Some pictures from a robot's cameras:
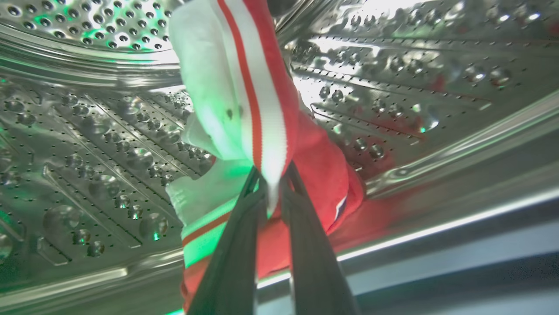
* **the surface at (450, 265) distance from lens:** 10.6 centimeters
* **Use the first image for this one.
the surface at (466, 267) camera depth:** 10.2 centimeters
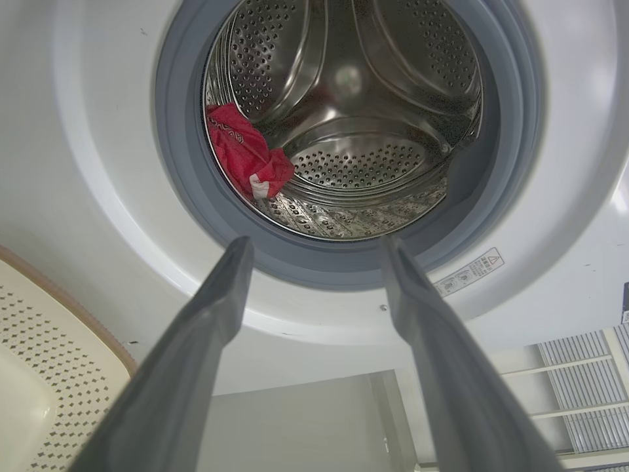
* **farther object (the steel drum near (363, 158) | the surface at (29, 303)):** the steel drum near (363, 158)
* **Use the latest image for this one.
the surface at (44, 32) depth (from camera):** 25.4 centimeters
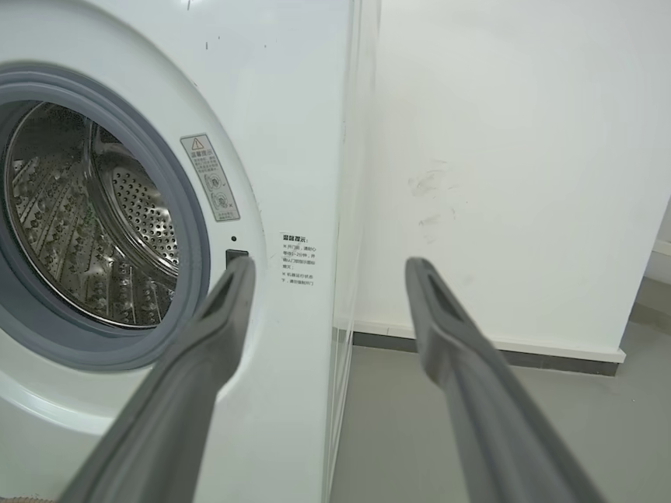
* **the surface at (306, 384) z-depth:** 39.9 centimeters
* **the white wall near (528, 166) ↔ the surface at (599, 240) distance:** 25.1 centimeters
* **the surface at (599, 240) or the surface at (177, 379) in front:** the surface at (177, 379)
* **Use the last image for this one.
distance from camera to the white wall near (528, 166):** 89.2 centimeters
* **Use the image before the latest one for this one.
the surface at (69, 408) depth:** 42.9 centimeters
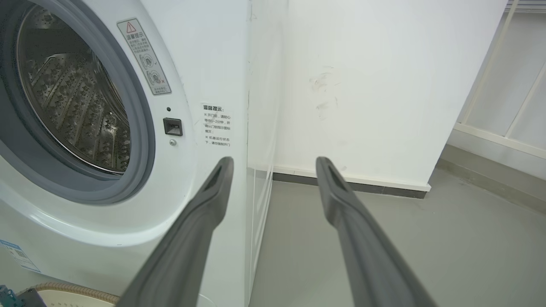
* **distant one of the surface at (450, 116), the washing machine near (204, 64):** the surface at (450, 116)
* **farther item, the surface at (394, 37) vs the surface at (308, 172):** the surface at (308, 172)
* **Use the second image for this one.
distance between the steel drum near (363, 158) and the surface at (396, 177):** 9.0 centimeters
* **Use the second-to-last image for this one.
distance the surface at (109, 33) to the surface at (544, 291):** 102.1 centimeters
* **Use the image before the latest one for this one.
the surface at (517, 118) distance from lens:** 86.3 centimeters
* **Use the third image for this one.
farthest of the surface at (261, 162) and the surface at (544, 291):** the surface at (544, 291)
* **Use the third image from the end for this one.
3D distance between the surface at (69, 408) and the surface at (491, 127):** 60.5 centimeters
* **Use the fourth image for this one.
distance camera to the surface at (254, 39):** 20.8 centimeters
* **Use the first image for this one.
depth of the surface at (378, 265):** 11.3 centimeters
